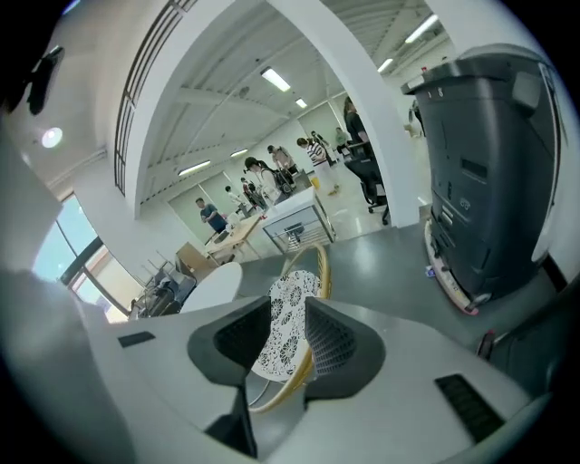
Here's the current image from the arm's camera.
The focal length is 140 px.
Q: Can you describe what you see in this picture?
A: A fisheye view of a bright white room where several people stand near desks in the background, with a gripper's dark jaws in front of a patterned cloth in an oval, yellowish-rimmed holder and a large dark bin-like object on the right.
Q: So how far away from us is the chair @ 294,308 in this picture, in millimetres? No need to be exact. Digits only.
A: 529
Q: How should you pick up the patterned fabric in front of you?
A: Pinch it gently by an edge.
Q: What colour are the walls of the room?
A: White.
Q: Find the depth of the spot at 245,238. (Unit: millimetres) No need to be exact. Digits only.
A: 2121
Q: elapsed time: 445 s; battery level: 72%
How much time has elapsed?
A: 445 seconds have elapsed.
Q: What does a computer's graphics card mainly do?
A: It processes and renders the images shown on the screen.
